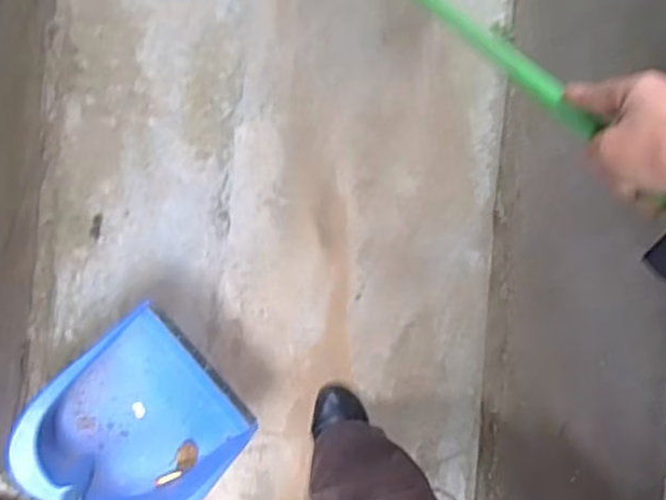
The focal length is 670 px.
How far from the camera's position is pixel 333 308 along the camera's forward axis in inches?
40.64

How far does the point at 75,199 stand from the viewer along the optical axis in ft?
3.12

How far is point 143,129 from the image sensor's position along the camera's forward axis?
977 mm

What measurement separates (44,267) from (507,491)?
690 millimetres

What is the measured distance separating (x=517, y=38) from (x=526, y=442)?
57.2cm

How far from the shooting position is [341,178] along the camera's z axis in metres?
1.02

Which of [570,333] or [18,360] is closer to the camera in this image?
[570,333]

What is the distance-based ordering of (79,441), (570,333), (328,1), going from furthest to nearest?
1. (328,1)
2. (79,441)
3. (570,333)

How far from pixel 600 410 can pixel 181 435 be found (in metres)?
0.53

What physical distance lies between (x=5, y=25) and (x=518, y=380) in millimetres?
761

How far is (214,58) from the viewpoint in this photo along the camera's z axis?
0.99m

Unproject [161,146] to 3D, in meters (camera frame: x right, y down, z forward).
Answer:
(-0.250, -0.154, 0.985)

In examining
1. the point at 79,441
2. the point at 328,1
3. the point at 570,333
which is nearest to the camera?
the point at 570,333

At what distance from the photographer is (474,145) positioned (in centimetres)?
101.0

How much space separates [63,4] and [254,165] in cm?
34.2

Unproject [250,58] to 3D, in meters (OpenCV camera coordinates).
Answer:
(-0.124, -0.292, 1.001)

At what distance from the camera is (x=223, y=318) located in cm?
102.7

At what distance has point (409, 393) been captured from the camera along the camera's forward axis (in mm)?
1043

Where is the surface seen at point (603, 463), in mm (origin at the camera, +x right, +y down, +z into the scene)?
(266, 208, 659)

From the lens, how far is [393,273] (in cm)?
102.7

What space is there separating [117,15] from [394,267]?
1.792 ft

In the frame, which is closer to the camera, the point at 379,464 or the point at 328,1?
the point at 379,464

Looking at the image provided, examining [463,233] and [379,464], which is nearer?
[379,464]
